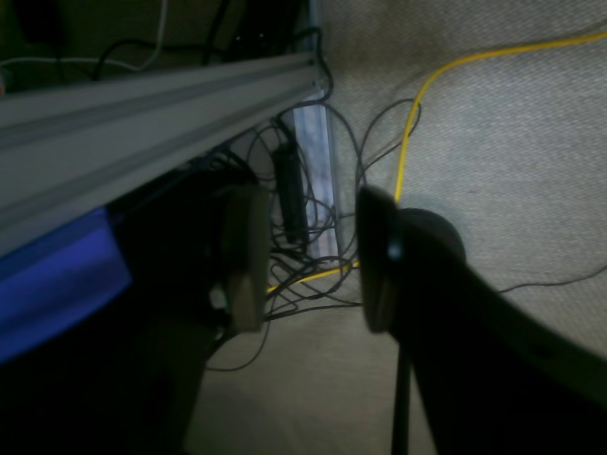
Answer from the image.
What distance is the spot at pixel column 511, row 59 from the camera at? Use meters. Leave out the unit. 0.508
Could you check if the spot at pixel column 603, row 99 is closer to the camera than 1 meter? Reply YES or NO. YES
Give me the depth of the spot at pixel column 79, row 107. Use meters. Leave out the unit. 0.205
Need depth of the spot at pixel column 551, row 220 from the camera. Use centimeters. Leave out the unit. 59.1
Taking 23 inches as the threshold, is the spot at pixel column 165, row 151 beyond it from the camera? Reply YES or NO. NO
